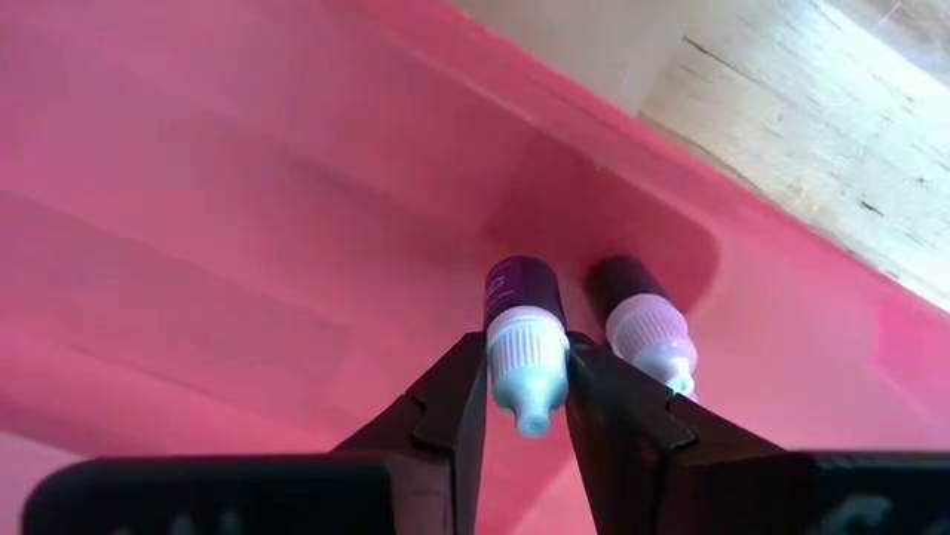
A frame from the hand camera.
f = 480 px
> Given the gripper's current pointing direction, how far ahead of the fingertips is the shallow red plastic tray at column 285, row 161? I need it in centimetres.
3.0 cm
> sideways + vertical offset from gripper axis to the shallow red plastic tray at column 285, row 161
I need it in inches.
2.4 in to the left; 1.5 in up
